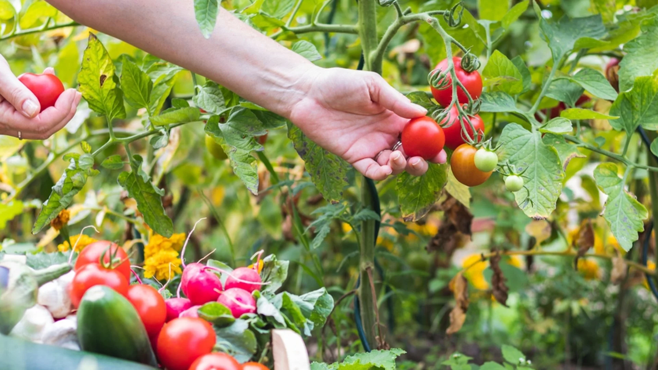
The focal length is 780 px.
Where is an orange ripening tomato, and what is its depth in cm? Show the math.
Pixel: (467, 167)
Opposite edges: (457, 148), (477, 184)
Size in pixels = sqrt((477 - 457)**2 + (184 - 148)**2) = 41 px
Real size ~ 4.7 cm
Distance from the camera = focal length * real size / size in pixels = 780 * 4.7 / 41 = 89.4 cm
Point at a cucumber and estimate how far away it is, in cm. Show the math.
Pixel: (112, 327)
Opposite edges: (82, 297), (156, 365)
Size in pixels = sqrt((156 - 82)**2 + (365 - 297)**2) = 100 px
Real size ~ 8.5 cm
Distance from the camera = focal length * real size / size in pixels = 780 * 8.5 / 100 = 66.3 cm
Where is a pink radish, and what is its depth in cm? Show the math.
Pixel: (200, 284)
Opposite edges: (184, 269), (216, 299)
Size in pixels = sqrt((216 - 184)**2 + (299 - 269)**2) = 44 px
Real size ~ 4.4 cm
Distance from the camera = focal length * real size / size in pixels = 780 * 4.4 / 44 = 78.0 cm
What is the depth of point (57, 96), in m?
0.998
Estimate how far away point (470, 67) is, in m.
0.888
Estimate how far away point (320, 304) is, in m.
0.829
